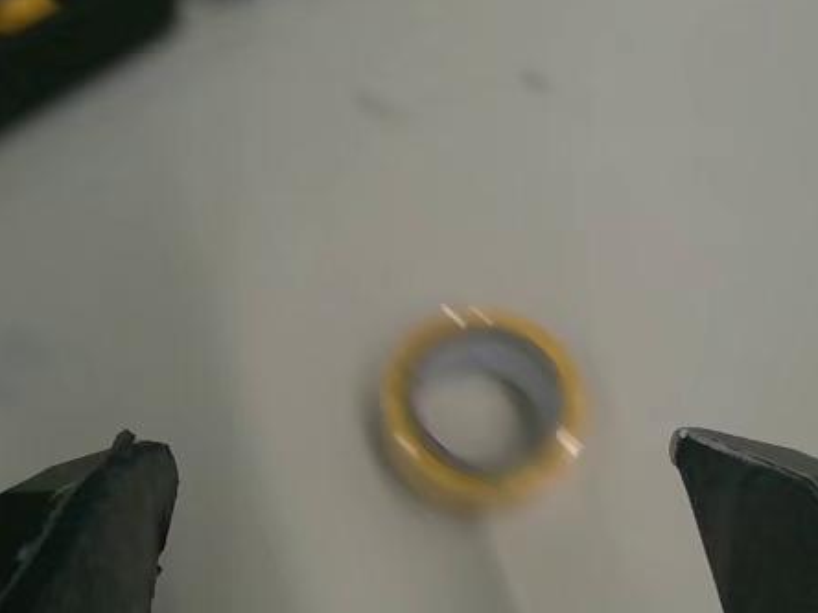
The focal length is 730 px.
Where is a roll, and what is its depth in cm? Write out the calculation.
Position in the image: (481, 405)
Opposite edges: (380, 410), (584, 410)
Size in the image = 584 - 380 = 204 px
Real size ~ 4.5 cm
Distance = focal length * real size / size in the image = 730 * 4.5 / 204 = 16.1 cm
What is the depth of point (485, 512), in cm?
15.4
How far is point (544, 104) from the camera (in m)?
0.20
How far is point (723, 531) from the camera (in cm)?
8.8
